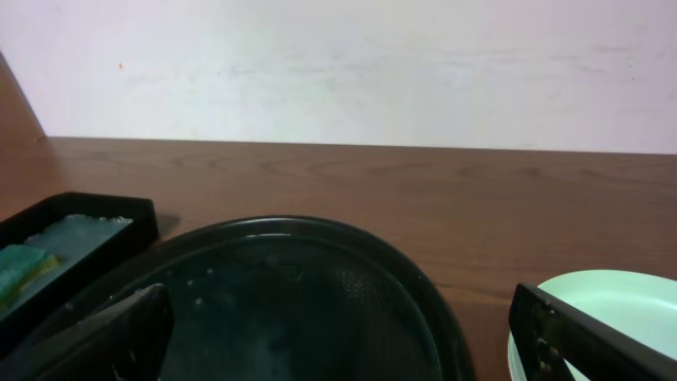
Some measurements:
how far is the green sponge at x=26, y=260 off the gripper centerline, left or right? (Unit: cm) Format: JSON Positive means right. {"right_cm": -33.9}
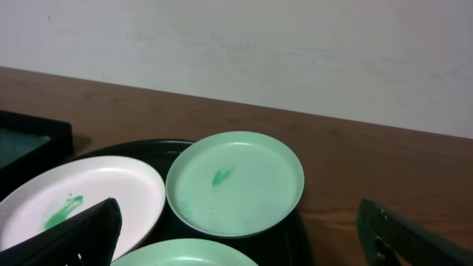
how far is the black tray at x=278, y=247 off the gripper centerline, left or right? (Unit: cm) Format: JSON Use signs: + is right. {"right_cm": 4.8}
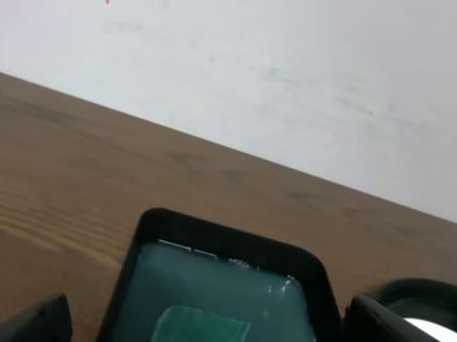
how far is the green sponge at x=198, y=338 off the gripper centerline, left or right? (Unit: cm) Format: JSON Count right as positive. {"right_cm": -0.7}
